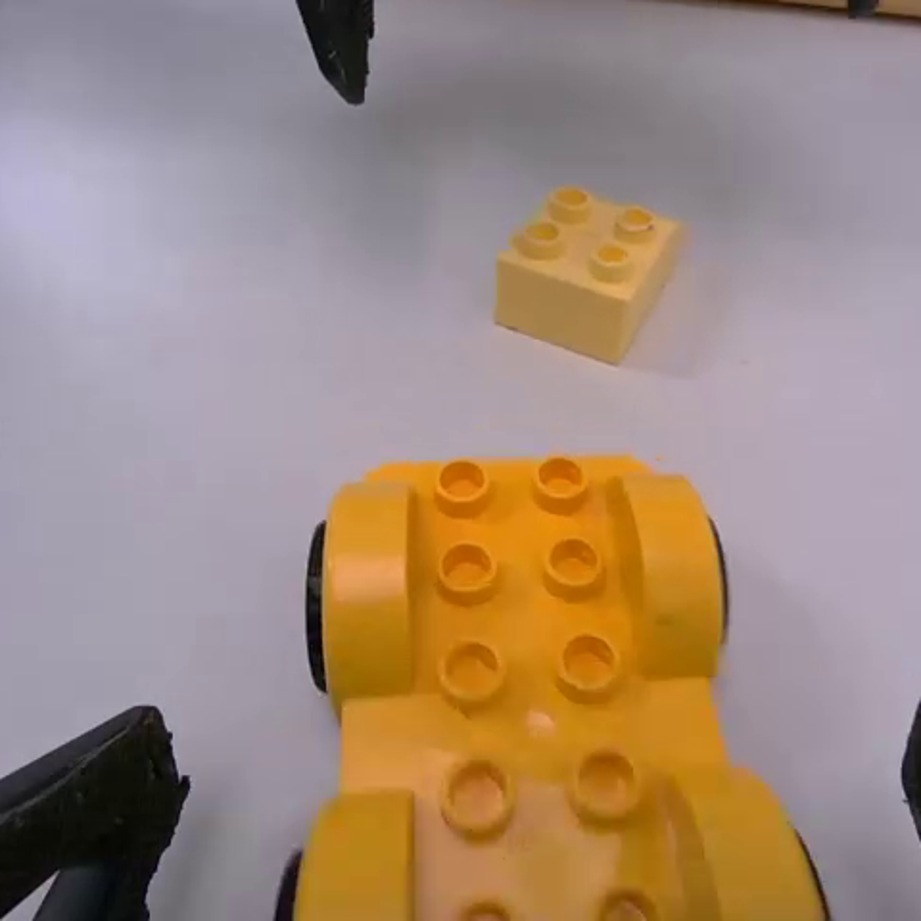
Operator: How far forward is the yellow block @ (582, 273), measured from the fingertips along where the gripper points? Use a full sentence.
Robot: Measured along the approach axis, the fingertips are short of the yellow block @ (582, 273) by 101mm.
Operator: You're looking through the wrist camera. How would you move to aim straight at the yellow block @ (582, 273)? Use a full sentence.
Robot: Before approaching the yellow block @ (582, 273), the arm must first move 9mm to the right and 39mm up.
